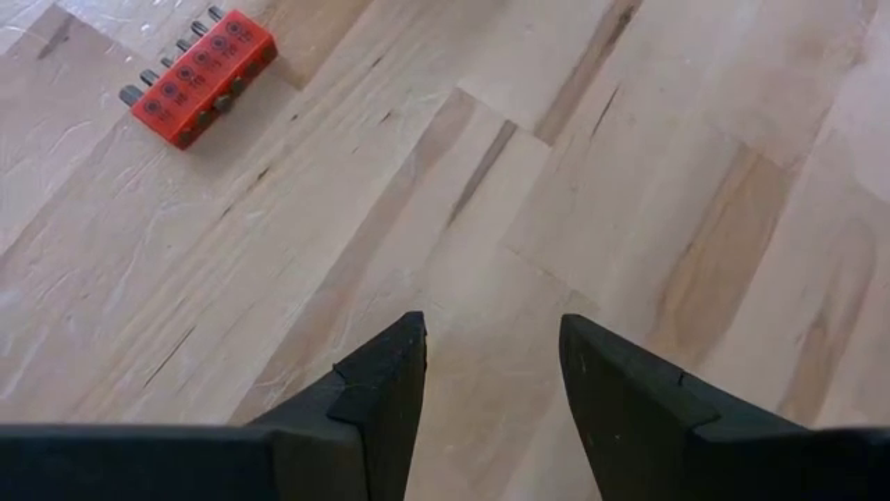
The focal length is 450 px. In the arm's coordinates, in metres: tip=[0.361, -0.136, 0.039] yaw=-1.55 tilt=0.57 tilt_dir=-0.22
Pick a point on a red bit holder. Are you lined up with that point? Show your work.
Red bit holder: at (192, 92)
Spot straight below the gripper: (460, 337)
Error right in the image: about -0.088 m
Error up in the image: about 0.078 m
Image right, in the arm's axes = (cos(yaw), sin(yaw)) = (cos(-1.55), sin(-1.55)) = (0.021, -1.000)
Image up, in the arm's axes = (-sin(yaw), cos(yaw)) = (1.000, 0.021)
Move = error right * image right + error up * image up = -0.088 * (0.021, -1.000) + 0.078 * (1.000, 0.021) = (0.076, 0.090) m
Goal = tip + move = (0.361, -0.136) + (0.076, 0.090) = (0.437, -0.046) m
Distance to move = sqrt(0.076^2 + 0.090^2) = 0.118 m
Lined up (within 0.02 m)? 0.118 >= 0.02, so no
